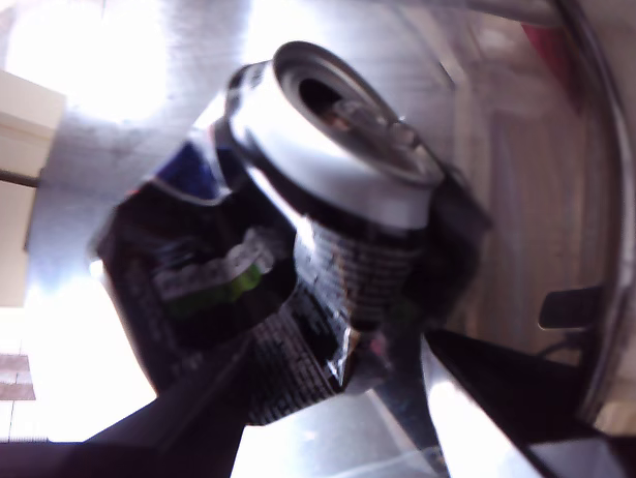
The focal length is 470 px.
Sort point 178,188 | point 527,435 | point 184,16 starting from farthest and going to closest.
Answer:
point 184,16 → point 178,188 → point 527,435

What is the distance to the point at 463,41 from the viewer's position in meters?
0.145

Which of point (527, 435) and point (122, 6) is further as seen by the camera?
point (122, 6)

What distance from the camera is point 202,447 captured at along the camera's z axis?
9.0cm

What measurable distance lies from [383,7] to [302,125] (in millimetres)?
91

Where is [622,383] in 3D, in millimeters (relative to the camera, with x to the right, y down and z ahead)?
(72, 34, 109)

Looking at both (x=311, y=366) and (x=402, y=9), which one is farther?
(x=402, y=9)

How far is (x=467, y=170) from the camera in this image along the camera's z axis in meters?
0.137

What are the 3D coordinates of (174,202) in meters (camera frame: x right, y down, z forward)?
(-0.047, -0.012, 0.156)

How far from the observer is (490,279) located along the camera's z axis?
129 mm

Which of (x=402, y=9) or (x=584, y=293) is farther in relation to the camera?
(x=402, y=9)

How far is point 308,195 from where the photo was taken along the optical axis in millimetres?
99

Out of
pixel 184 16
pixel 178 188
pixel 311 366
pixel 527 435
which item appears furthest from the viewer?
pixel 184 16

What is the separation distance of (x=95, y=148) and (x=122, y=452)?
8.99 inches

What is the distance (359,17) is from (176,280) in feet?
0.372

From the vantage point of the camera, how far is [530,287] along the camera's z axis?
124mm

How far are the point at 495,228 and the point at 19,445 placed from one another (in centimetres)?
11.6

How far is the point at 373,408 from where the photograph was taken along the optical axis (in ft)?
0.468

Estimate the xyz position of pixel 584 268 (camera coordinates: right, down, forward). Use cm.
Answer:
(6.7, 0.7, 11.7)

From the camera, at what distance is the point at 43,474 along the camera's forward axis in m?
0.054

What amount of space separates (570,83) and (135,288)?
0.423 feet

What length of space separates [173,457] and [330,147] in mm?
65

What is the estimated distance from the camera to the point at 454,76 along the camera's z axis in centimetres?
14.5
